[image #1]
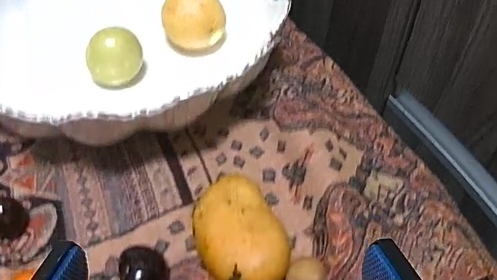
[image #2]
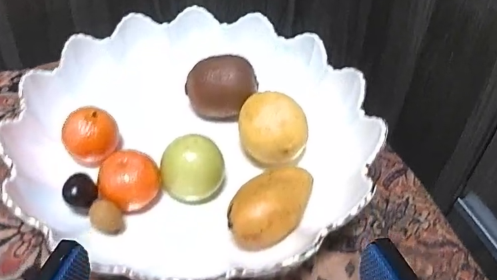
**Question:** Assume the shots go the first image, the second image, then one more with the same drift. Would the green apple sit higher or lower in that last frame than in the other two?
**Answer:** Lower

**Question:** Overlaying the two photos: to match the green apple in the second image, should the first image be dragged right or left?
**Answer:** Right

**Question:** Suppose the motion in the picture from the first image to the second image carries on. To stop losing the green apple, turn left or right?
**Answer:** Right

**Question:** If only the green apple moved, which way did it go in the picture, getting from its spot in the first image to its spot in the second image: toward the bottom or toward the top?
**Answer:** Toward the bottom

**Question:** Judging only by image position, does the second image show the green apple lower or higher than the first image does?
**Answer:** Lower

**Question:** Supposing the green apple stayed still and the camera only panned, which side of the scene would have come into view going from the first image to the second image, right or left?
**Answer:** Left

